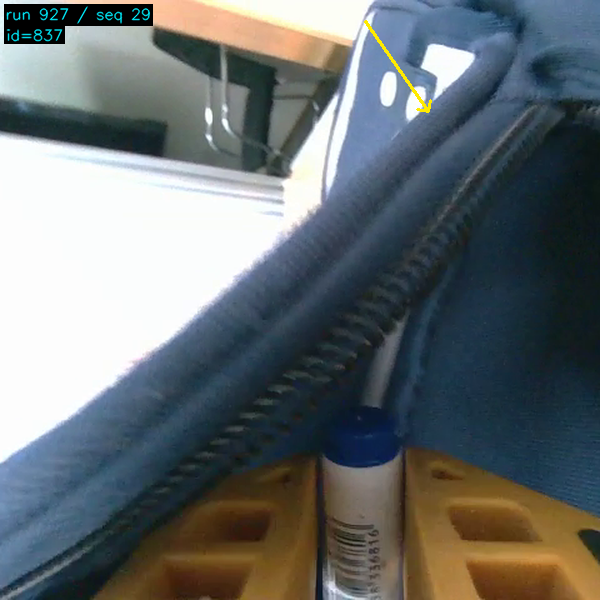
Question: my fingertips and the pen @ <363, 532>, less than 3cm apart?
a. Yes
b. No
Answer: a

